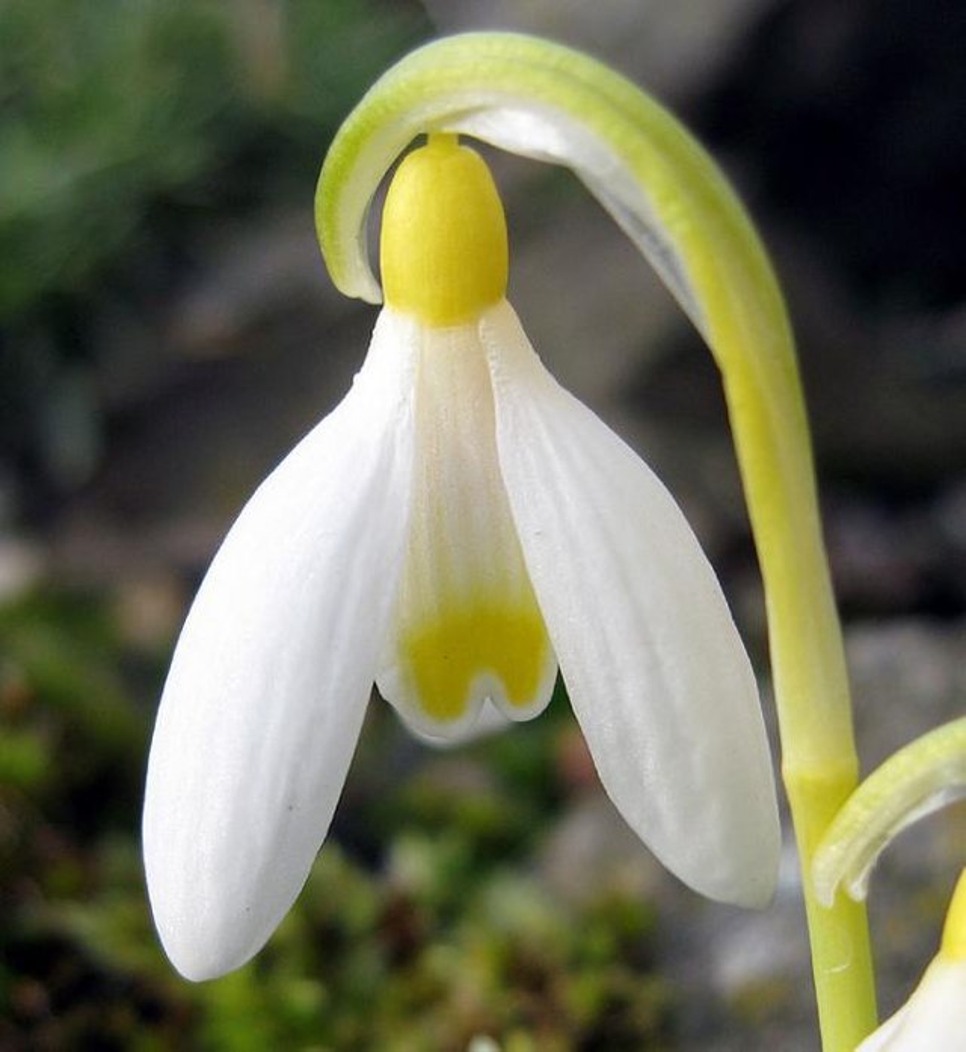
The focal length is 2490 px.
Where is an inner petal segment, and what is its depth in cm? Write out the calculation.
Pixel: (462, 562)
Edge pixels: (453, 326), (471, 722)
Size in pixels = sqrt((471 - 453)**2 + (722 - 326)**2) = 396 px
Physical size ~ 1.2 cm
Distance = focal length * physical size / size in pixels = 2490 * 1.2 / 396 = 7.5 cm
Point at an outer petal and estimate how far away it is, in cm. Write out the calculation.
Pixel: (279, 672)
Edge pixels: (180, 971), (393, 319)
Size in pixels = sqrt((393 - 180)**2 + (971 - 319)**2) = 686 px
Physical size ~ 2.0 cm
Distance = focal length * physical size / size in pixels = 2490 * 2.0 / 686 = 7.3 cm
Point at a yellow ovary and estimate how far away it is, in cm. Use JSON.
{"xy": [443, 236], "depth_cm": 7.5}
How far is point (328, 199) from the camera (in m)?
0.076
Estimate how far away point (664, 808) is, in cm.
7.3
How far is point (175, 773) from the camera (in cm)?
7.3
